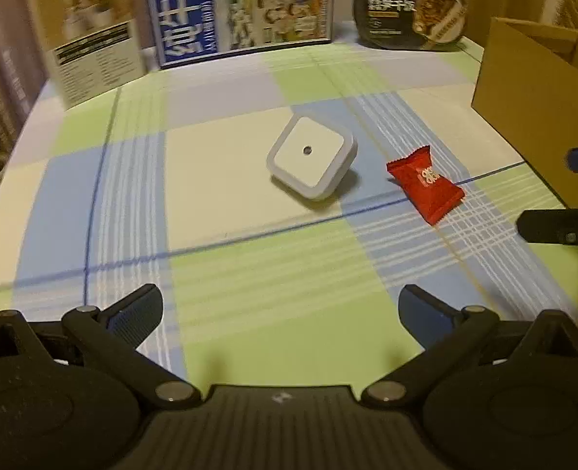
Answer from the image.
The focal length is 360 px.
Question: Now determine: the spot at column 143, row 13 or the spot at column 72, row 12, which is farther from the camera? Use a full sentence.
Answer: Seen from the camera, of the spot at column 143, row 13 and the spot at column 72, row 12 the further one is the spot at column 143, row 13.

Question: Find the distance between the spot at column 238, row 120 and the camera. Use a full sentence.
Answer: Seen from the camera, the spot at column 238, row 120 lies at a depth of 385 millimeters.

Question: depth from camera for the spot at column 454, row 82
Use a full sentence.
Answer: From the lens, the spot at column 454, row 82 is about 456 millimeters away.

Question: What depth would a depth sensor at the camera report for the spot at column 155, row 141? Use a full sentence.
Answer: The range from the camera to the spot at column 155, row 141 is 361 millimeters.

Question: How far back from the lens is the spot at column 64, row 55? Use a full sentence.
Answer: The estimated depth of the spot at column 64, row 55 from the camera is 359 millimeters.

Question: I need the actual distance from the spot at column 155, row 141 to the spot at column 238, row 120, not the on-screen one. Use a full sentence.
Answer: The distance of the spot at column 155, row 141 from the spot at column 238, row 120 is about 95 millimeters.

Question: Estimate the distance between the camera and the spot at column 89, row 72. Use a full sentence.
Answer: The z-distance from the camera to the spot at column 89, row 72 is 399 millimeters.

